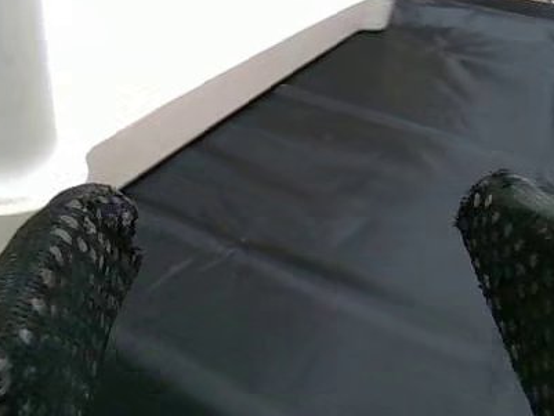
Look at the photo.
### Distance of point (50, 389) from camera < 9 cm? Reply YES or NO.
YES

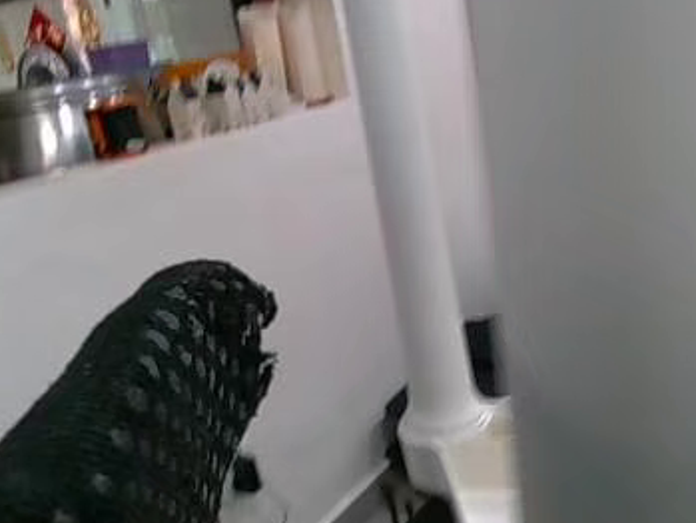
### Distance of point (471, 406) from camera < 28 cm? Reply YES or NO.
NO

